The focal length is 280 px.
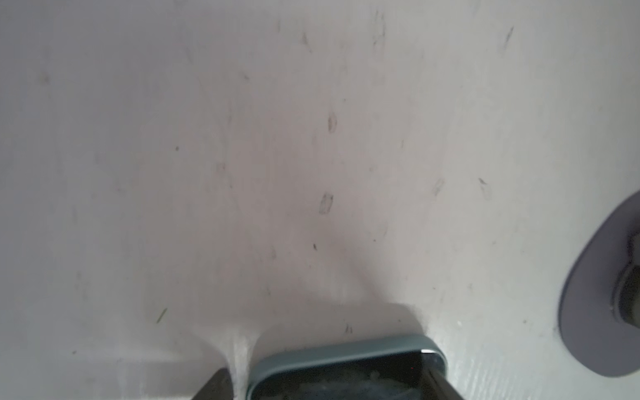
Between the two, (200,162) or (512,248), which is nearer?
(200,162)

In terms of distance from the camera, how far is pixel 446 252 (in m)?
0.100

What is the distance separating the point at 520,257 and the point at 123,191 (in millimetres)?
138

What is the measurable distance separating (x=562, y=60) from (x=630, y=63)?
0.029m

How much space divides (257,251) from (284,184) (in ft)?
0.071

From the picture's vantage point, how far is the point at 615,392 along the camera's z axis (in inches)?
5.17

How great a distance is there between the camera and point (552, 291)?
0.368 ft

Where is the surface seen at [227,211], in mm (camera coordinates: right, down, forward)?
(-28, 4, 85)

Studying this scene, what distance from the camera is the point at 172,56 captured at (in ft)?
0.252

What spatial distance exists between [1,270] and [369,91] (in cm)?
11.5

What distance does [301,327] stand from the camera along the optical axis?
9.5 cm

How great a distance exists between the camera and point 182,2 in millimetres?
76

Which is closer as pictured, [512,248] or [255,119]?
[255,119]

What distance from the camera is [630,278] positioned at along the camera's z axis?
115 mm

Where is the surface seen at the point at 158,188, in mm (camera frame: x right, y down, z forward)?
(-46, -2, 80)

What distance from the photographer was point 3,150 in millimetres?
73

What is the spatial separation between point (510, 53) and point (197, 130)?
0.326ft

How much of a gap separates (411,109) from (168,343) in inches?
4.17

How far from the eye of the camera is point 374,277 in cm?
9.7

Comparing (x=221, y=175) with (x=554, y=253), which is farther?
(x=554, y=253)

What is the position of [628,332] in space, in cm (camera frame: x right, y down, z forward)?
(14.5, 5.8, 12.3)
